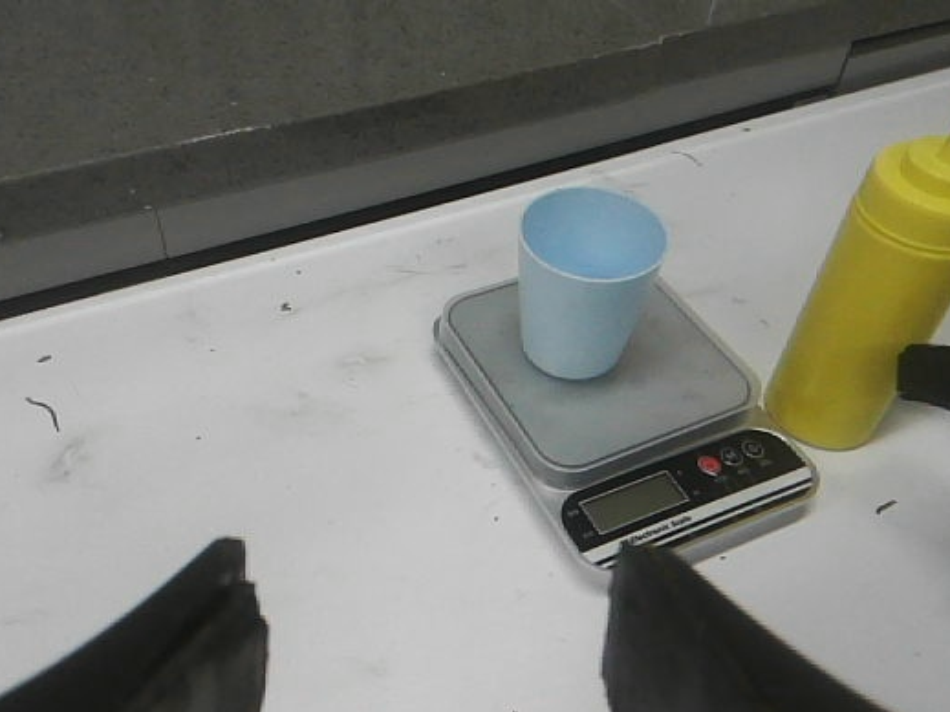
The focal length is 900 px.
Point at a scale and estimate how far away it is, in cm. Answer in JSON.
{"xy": [658, 453], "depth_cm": 47.5}
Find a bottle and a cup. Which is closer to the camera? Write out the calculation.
Bottle: pixel (927, 209), depth ≈ 39.8 cm
Cup: pixel (593, 246), depth ≈ 48.1 cm
Depths: 39.8 < 48.1
Answer: bottle
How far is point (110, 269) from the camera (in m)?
0.583
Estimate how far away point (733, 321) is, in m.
0.590
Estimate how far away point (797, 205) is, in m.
0.678
